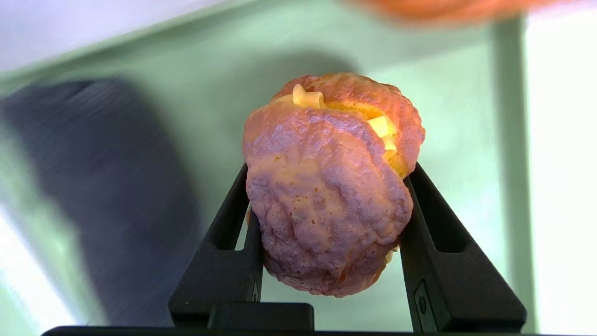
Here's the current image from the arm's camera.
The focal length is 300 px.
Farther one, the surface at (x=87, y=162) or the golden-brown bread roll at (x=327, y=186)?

The surface at (x=87, y=162).

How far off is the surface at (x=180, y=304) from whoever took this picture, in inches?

Approx. 2.8 inches.

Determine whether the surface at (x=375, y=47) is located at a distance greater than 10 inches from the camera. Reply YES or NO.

NO.

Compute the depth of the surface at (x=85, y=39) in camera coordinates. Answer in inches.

Approx. 5.7 inches.

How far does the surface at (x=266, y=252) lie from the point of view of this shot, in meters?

Approx. 0.098 meters.

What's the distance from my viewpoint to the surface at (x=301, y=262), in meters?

Approx. 0.094 meters.

